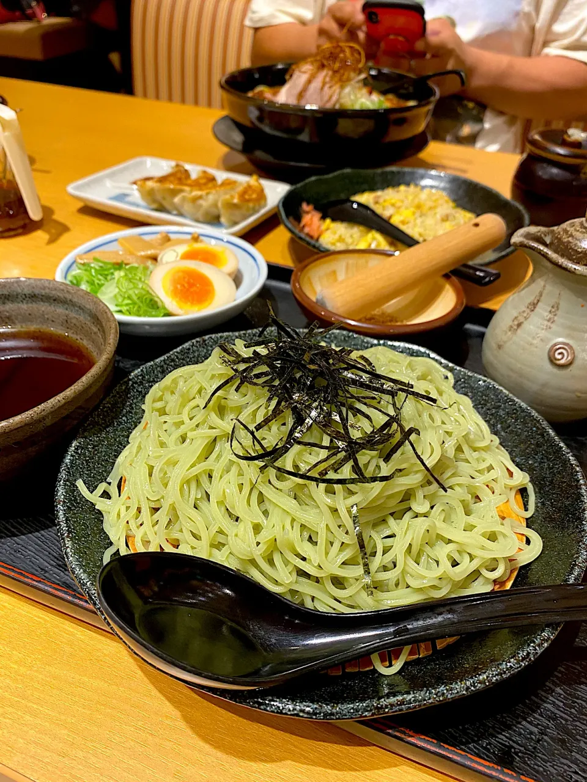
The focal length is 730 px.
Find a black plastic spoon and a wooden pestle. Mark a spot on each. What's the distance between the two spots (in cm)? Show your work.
Black plastic spoon: pixel (397, 234), depth ~ 56.2 cm
Wooden pestle: pixel (411, 268), depth ~ 48.4 cm
Gap across the image ~ 3.9 cm
Depth gap = 56.2 - 48.4 = 7.8 cm
Distance = sqrt(gap across the image**2 + depth gap**2) = sqrt(3.9**2 + 7.8**2) = 8.7 cm
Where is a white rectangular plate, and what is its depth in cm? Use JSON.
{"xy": [133, 206], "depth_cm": 62.6}
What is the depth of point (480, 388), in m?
0.43
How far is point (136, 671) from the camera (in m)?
0.33
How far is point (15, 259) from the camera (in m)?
0.57
